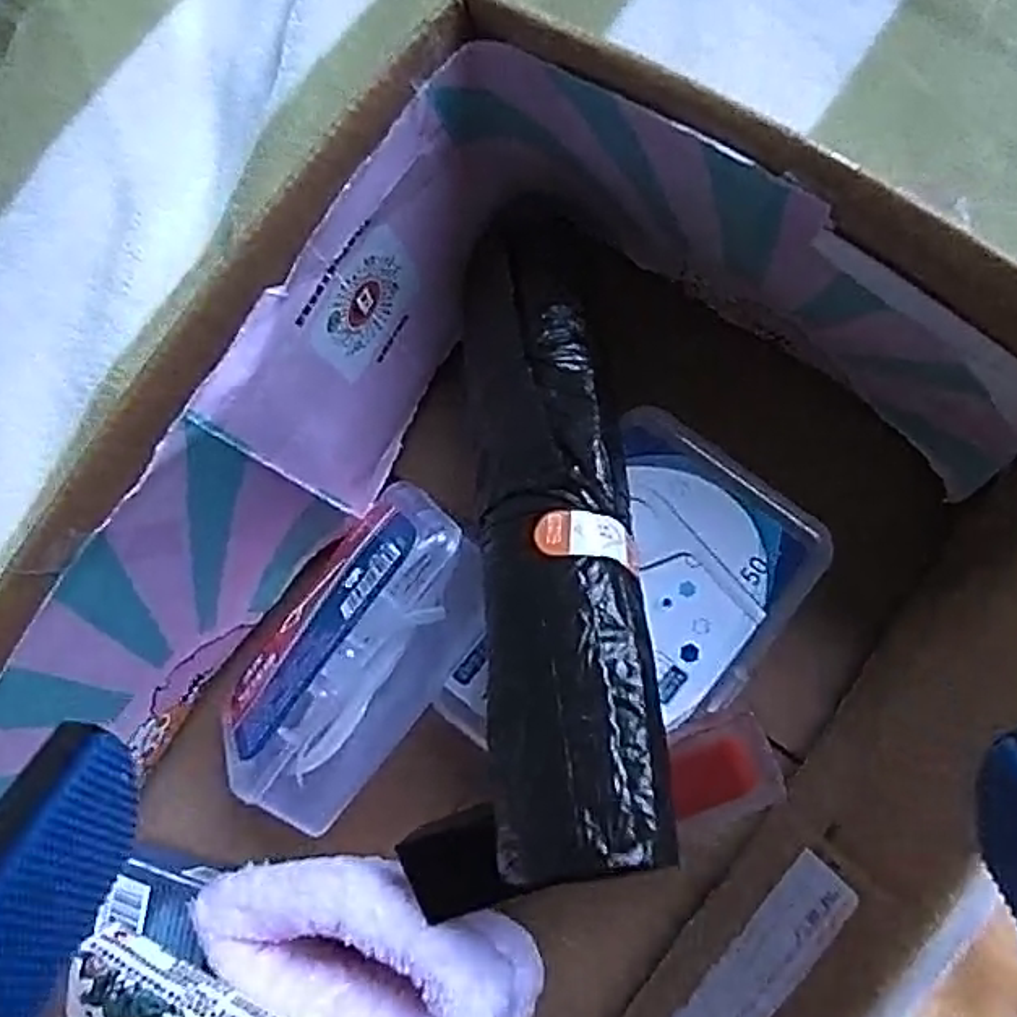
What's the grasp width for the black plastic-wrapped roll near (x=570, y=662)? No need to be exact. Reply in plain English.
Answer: The width across the black plastic-wrapped roll near (x=570, y=662) works out to 3 centimetres.
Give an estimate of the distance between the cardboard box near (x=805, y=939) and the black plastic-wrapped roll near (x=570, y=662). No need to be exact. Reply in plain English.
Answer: The straight-line distance between the cardboard box near (x=805, y=939) and the black plastic-wrapped roll near (x=570, y=662) is 7 centimetres.
